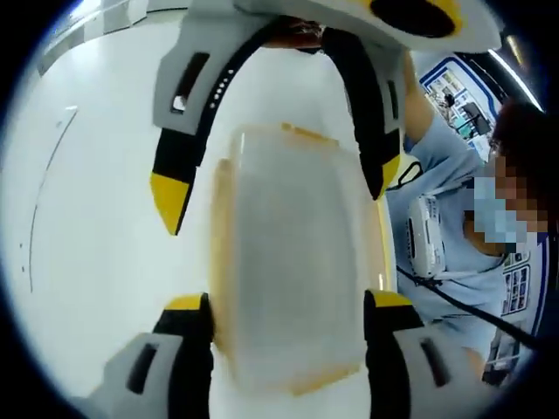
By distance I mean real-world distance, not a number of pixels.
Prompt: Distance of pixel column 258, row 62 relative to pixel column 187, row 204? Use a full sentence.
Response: The distance separating pixel column 187, row 204 and pixel column 258, row 62 is roughly 36.4 cm.

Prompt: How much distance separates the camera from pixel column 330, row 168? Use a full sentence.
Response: Measured from the camera, pixel column 330, row 168 is 25.6 cm away.

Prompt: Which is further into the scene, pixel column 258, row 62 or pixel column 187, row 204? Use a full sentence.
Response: Seen from the camera, of pixel column 258, row 62 and pixel column 187, row 204 the further one is pixel column 258, row 62.

